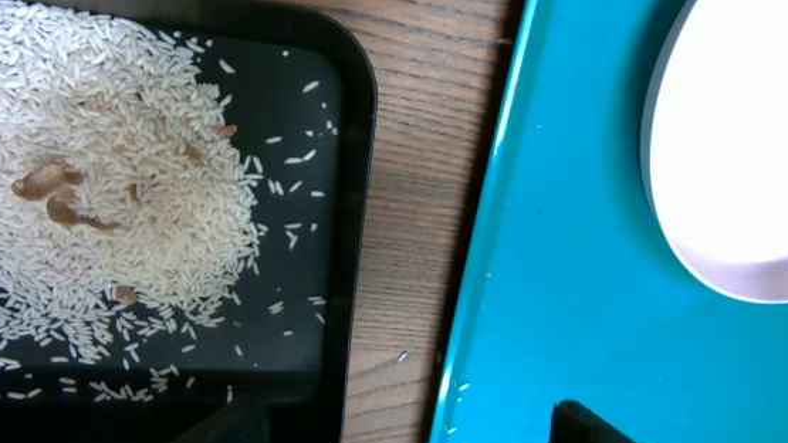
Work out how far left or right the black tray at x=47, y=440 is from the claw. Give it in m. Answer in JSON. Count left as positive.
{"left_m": 0.160}

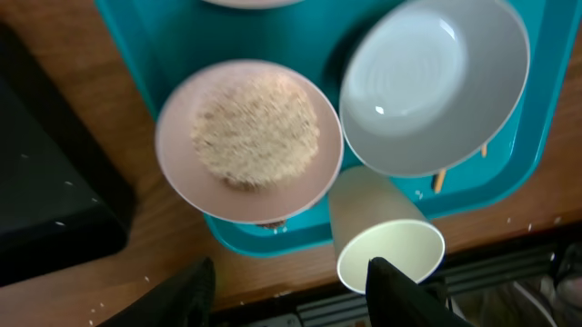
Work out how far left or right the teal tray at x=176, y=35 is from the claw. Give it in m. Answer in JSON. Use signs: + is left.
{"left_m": 0.076}

